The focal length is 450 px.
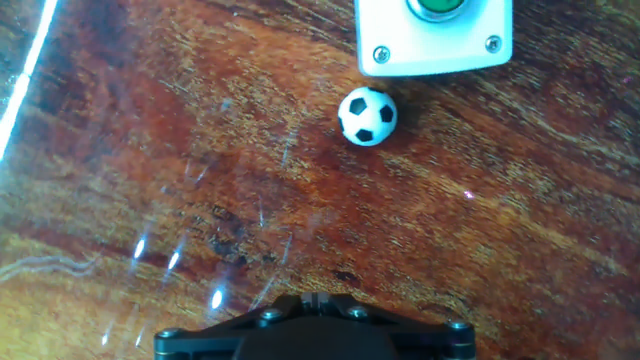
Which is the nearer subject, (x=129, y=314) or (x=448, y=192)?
(x=448, y=192)

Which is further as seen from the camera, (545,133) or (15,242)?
(15,242)

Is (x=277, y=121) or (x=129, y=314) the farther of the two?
(x=129, y=314)

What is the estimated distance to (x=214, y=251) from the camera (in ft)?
1.042

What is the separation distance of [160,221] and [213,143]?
6.8cm

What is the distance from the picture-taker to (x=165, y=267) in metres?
0.322

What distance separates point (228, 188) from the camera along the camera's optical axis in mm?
307

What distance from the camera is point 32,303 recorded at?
33.2cm

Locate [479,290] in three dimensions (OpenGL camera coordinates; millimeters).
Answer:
(109, -80, -316)

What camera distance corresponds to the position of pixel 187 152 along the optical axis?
0.303 m

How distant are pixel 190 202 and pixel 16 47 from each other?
5.85 inches

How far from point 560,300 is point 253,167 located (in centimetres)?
23.1

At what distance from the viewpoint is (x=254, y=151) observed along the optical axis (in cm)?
30.1

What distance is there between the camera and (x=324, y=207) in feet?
1.009

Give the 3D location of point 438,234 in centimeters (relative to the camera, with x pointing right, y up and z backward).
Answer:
(7.9, -4.0, -30.9)

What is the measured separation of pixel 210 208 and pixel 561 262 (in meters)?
0.242

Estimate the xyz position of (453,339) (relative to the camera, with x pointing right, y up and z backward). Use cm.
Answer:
(3.3, -4.2, -11.5)

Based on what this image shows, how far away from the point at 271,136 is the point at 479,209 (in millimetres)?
147

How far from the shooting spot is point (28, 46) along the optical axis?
292 millimetres

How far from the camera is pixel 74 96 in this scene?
0.298 m

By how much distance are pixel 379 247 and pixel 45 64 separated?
0.251 metres
